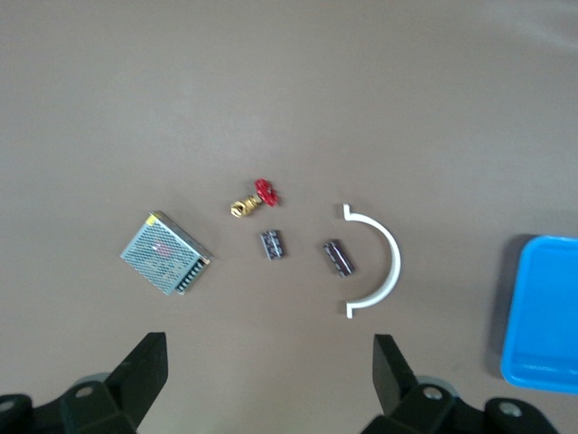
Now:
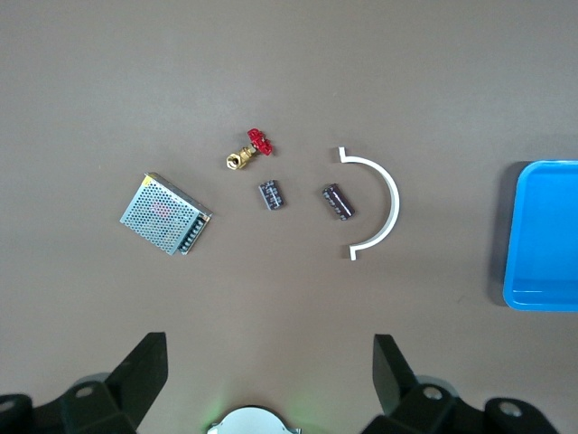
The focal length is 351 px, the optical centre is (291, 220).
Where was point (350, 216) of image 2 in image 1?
[350, 273]
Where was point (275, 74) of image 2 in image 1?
[287, 128]
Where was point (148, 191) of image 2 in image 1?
[151, 230]
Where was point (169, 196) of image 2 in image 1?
[171, 237]
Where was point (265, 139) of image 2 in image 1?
[271, 190]
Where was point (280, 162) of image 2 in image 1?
[284, 213]
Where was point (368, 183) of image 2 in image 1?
[371, 242]
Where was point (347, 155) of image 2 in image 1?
[351, 212]
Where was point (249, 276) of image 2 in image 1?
[243, 322]
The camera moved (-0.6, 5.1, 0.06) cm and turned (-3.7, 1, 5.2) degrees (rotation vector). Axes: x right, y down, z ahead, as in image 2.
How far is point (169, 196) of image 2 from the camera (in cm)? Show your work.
Same point in image 1: (171, 237)
Lens distortion: small
With the camera's turn undone = (171, 237) rotated by (3.7, -1, -5.2) degrees = (165, 226)
Shift in y = 226 - 196 = 30 px
Pixels from centre = 226 - 220 = 6 px
Depth = (focal length * move down - pixels from centre * move ahead) / shift = (351 * 5.1 - 6 * 0.06) / 30 = (1790.1 - 0.36) / 30 = 1789.74 / 30 = 59.7 cm
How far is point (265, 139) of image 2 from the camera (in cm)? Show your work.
Same point in image 1: (271, 190)
Lens distortion: small
With the camera's turn undone = (271, 190) rotated by (3.7, -1, -5.2) degrees = (261, 169)
Shift in y = 169 - 139 = 30 px
Pixels from centre = 169 - 220 = -51 px
Depth = (focal length * move down - pixels from centre * move ahead) / shift = (351 * 5.1 - (-51) * 0.06) / 30 = (1790.1 - (-3.06)) / 30 = 1793.16 / 30 = 59.8 cm
